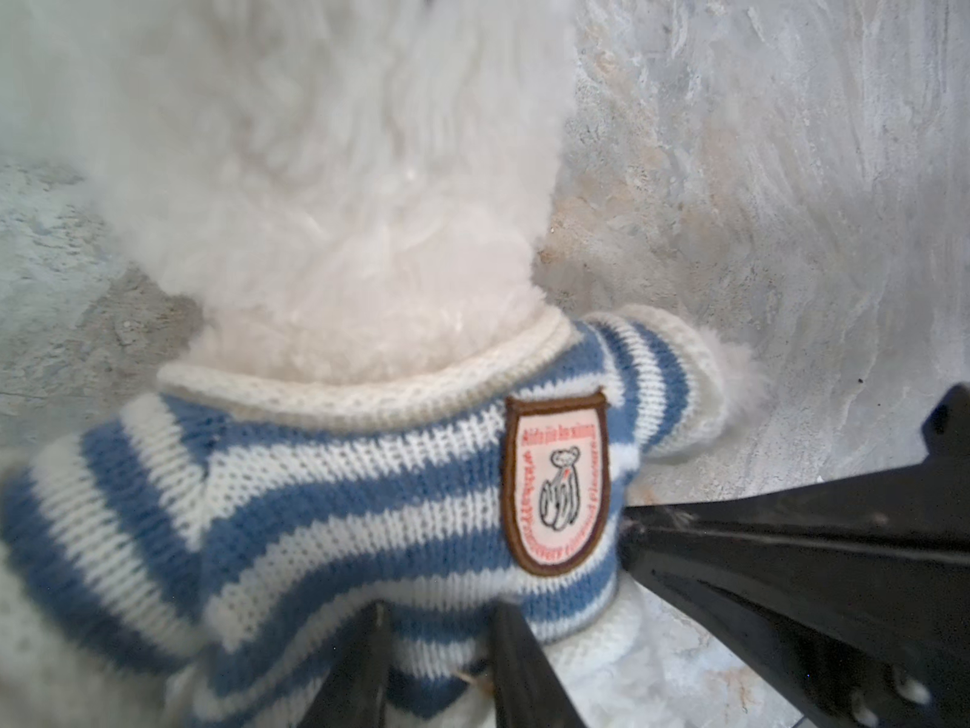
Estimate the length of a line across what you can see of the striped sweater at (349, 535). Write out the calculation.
True span ≈ 12.1 cm
Endpoints: (10, 583), (624, 497)
Span in the image = √((624 − 10)² + (583 − 497)²) = 620 px
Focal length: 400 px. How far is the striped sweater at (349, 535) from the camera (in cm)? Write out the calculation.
Distance from the camera = focal length × true span / span in the image = 400 × 12.1 / 620 = 7.8 cm
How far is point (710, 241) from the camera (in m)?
0.225
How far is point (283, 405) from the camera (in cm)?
7.4
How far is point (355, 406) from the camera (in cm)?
7.4
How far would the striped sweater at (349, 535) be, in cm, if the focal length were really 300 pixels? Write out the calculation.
Distance from the camera = focal length × true span / span in the image = 300 × 12.1 / 620 = 5.9 cm
